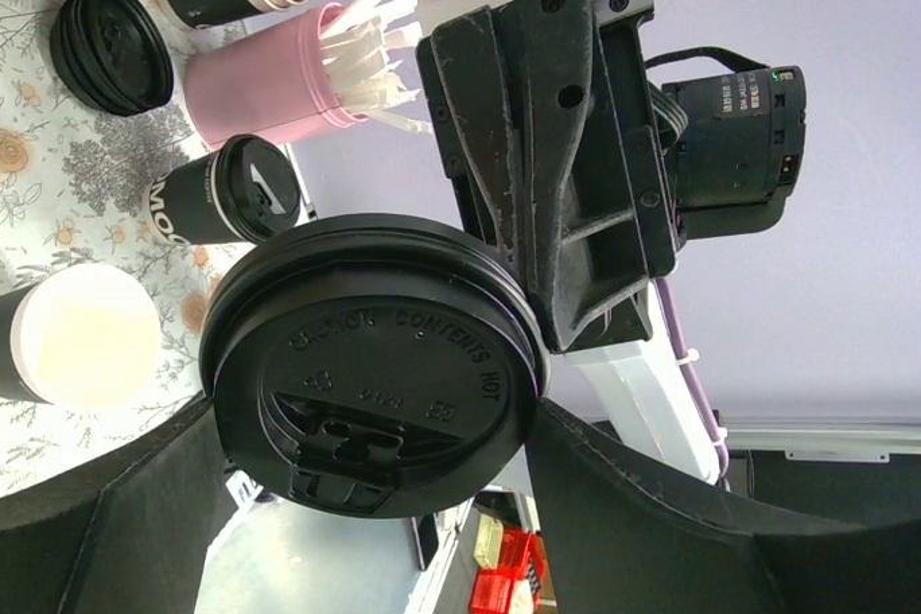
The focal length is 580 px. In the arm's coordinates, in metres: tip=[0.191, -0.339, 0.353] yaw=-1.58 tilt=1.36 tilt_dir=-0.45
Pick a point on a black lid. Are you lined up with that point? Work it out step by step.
Black lid: pixel (256, 178)
Spot straight below the gripper: (379, 402)
Error right in the picture ≈ 0.198 m, after correcting for the viewing angle (in raw pixels, the point is left of the landing spot)
Error up in the picture ≈ 0.201 m
Picture right, in the arm's axes = (cos(yaw), sin(yaw)) = (cos(-1.58), sin(-1.58)) = (-0.009, -1.000)
Picture up, in the arm's axes = (-sin(yaw), cos(yaw)) = (1.000, -0.009)
Move = error right × picture right + error up × picture up = 0.198 × (-0.009, -1.000) + 0.201 × (1.000, -0.009) = (0.199, -0.200) m
New position = tip + move = (0.191, -0.339) + (0.199, -0.200) = (0.390, -0.539) m
Distance to move = √(0.199² + (-0.200)²) = 0.282 m
Lined up (within 0.02 m)? 0.282 ≥ 0.02, so no
